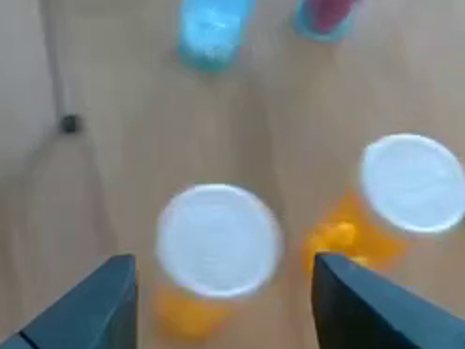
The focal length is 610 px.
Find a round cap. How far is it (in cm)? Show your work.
Pixel: (216, 226)
Edges: (158, 241), (280, 241)
Size in pixels = 280 - 158 = 122 px
Real size ≈ 2.7 cm
Distance from the camera = focal length · real size / size in pixels = 610 · 2.7 / 122 = 13.5 cm
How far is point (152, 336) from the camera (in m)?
0.182
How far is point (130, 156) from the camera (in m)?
0.206
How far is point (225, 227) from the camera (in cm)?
13.4
